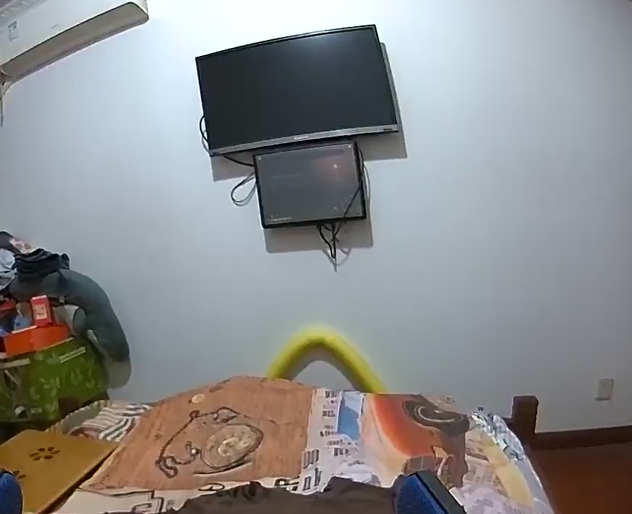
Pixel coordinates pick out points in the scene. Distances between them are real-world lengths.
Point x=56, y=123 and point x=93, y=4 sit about 2.1ft from each other.
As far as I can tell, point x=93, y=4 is 5.4ft from the camera.
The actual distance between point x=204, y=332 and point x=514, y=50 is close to 5.8ft.
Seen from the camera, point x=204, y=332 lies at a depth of 6.0ft.
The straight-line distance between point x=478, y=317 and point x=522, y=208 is 1.5ft.
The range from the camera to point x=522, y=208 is 5.3ft.
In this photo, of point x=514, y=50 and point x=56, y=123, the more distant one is point x=56, y=123.
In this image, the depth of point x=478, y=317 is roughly 5.4ft.
